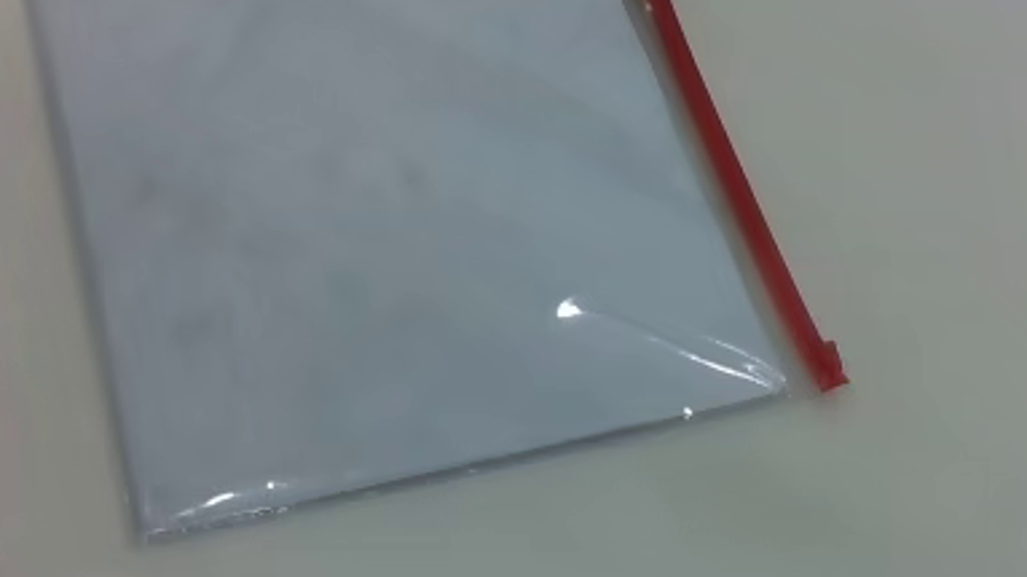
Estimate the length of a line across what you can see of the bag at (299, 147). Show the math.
True size ≈ 23.2 cm
Edges: (72, 197), (692, 61)
Apparent size = sqrt((692 - 72)^2 + (197 - 61)^2) = 635 px
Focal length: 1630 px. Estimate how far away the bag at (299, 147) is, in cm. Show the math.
Depth = focal length * true size / apparent size = 1630 * 23.2 / 635 = 59.6 cm
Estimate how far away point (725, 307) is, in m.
0.57
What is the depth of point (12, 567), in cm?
49.5
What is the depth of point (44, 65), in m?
0.60
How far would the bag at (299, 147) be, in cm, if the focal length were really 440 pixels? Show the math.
Depth = focal length * true size / apparent size = 440 * 23.2 / 635 = 16.1 cm
